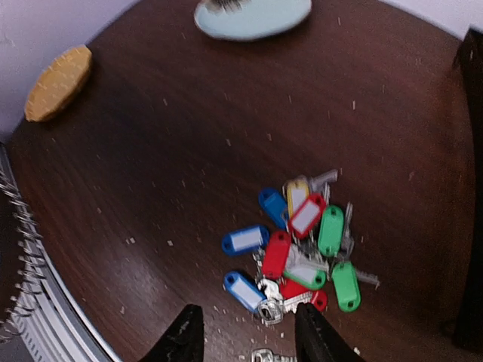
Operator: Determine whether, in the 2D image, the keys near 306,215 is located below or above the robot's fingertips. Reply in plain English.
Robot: In the 2D image, the keys near 306,215 is above the robot's fingertips.
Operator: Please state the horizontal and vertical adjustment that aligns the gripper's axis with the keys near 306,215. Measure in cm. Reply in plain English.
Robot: Move 6 cm right and 4 cm down.
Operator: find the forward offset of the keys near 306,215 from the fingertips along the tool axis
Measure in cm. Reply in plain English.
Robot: 14 cm or so.
